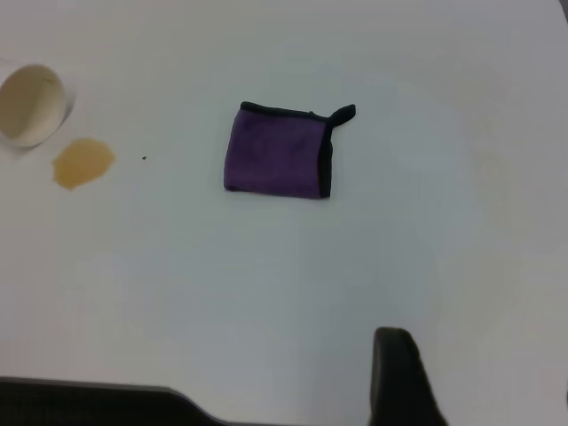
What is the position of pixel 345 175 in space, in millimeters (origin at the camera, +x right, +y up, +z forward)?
(72, 46, 586)

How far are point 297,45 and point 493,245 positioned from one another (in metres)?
0.348

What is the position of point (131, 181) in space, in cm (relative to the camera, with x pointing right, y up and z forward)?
(-15.8, 3.9, 58.0)

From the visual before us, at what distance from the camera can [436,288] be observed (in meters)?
0.516

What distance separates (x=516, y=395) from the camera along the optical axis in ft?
1.522

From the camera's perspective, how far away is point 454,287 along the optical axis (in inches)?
20.36

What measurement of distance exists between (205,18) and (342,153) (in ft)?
0.926

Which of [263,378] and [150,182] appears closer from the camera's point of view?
[263,378]

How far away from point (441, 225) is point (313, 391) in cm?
21.5

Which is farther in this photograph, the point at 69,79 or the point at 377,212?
the point at 69,79

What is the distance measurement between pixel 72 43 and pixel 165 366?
0.444 m

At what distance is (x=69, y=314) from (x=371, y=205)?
314 mm

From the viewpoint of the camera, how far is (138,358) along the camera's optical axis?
0.479 meters

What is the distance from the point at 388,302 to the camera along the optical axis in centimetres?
50.9

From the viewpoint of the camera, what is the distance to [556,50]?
2.269ft

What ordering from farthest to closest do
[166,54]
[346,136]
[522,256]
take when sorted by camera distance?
[166,54] > [346,136] > [522,256]

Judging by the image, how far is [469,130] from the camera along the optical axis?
61.9 cm

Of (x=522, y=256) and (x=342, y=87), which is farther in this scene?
(x=342, y=87)

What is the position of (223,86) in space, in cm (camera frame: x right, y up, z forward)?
(-6.8, 15.9, 65.5)

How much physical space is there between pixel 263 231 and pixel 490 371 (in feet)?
0.804

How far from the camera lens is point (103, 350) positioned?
0.483 m

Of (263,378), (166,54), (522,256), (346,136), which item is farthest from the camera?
(166,54)

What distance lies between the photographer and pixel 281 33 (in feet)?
2.317
